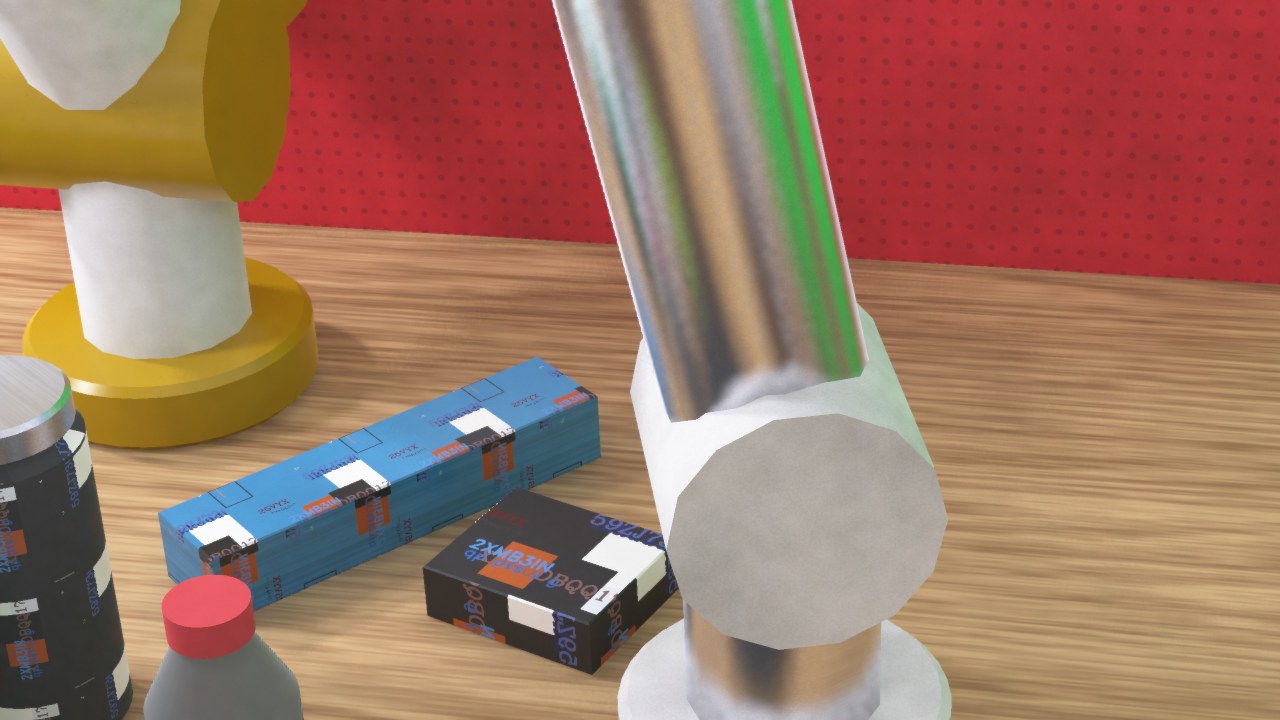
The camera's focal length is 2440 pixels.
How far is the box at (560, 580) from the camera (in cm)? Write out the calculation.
Real span ≈ 9.0 cm
Edges: (453, 542), (652, 613)
Span in the image = √((652 − 453)² + (613 − 542)²) = 211 px
Depth = focal length × real span / span in the image = 2440 × 9.0 / 211 = 104.1 cm
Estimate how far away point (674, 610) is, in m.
1.038
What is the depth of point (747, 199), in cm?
78.6
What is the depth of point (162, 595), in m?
1.062
